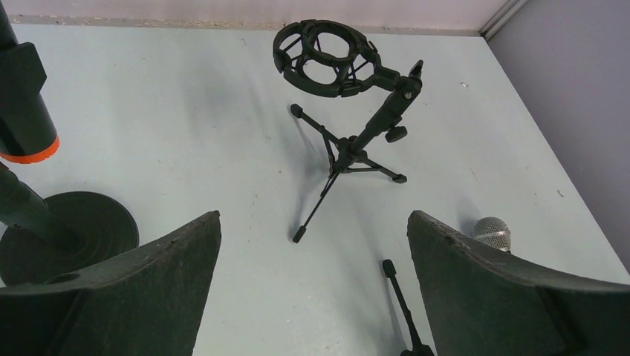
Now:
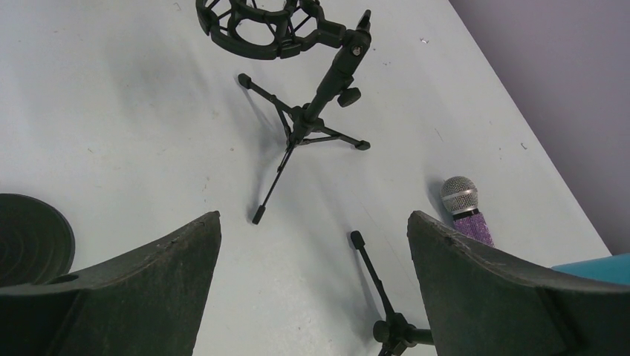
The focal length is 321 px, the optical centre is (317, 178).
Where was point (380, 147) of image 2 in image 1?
[416, 182]
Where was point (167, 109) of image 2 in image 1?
[227, 130]
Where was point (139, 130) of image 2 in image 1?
[201, 147]
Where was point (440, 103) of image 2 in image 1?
[476, 144]
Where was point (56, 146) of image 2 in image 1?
[132, 155]
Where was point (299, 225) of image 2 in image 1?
[335, 248]
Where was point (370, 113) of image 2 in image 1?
[408, 148]
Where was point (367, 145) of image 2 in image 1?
[404, 179]
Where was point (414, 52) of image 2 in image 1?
[453, 94]
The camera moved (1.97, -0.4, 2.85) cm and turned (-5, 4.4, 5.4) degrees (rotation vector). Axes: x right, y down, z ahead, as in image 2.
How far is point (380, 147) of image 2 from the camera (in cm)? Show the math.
Match in image 1: (416, 182)
Lens distortion: small
Without the rotation = (416, 182) rotated by (5, -4.4, -5.4) degrees = (389, 146)
Parallax in x = 389 - 380 = 9 px, too small to triangulate
Depth ≈ 47.4 cm
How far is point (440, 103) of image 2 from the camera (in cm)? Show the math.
Match in image 1: (476, 144)
Lens distortion: small
Without the rotation = (476, 144) rotated by (5, -4.4, -5.4) degrees = (443, 104)
Parallax in x = 443 - 440 = 3 px, too small to triangulate
Depth ≈ 56.0 cm
